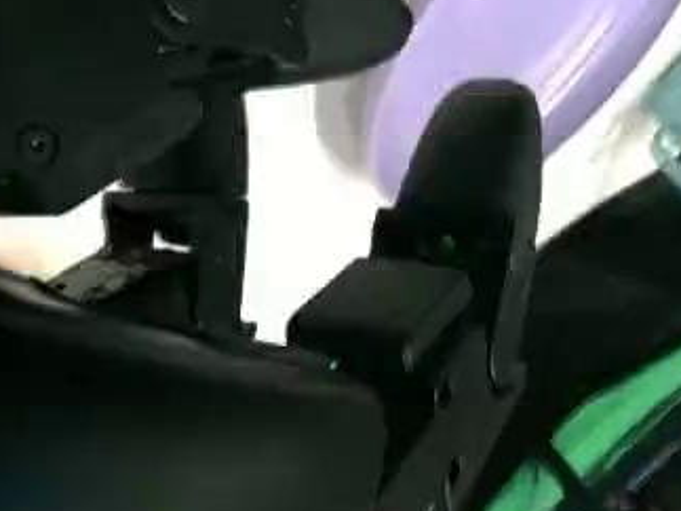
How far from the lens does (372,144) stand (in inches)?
12.09

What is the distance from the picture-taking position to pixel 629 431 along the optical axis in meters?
1.054

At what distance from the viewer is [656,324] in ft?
3.095

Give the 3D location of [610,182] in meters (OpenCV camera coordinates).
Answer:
(0.206, -0.055, 0.615)

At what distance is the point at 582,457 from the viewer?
0.970 metres

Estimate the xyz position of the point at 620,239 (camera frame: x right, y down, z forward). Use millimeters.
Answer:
(347, -20, 1002)

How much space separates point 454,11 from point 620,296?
0.731 meters

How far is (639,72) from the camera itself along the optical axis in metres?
0.495

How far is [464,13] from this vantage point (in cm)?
31.3

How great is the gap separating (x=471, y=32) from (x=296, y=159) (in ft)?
0.285

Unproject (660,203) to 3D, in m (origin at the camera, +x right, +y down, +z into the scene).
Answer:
(0.409, -0.066, 1.027)

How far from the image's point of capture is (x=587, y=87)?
0.411 m

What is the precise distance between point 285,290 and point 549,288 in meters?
0.624

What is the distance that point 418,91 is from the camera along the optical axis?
0.326m

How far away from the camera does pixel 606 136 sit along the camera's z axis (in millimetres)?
536
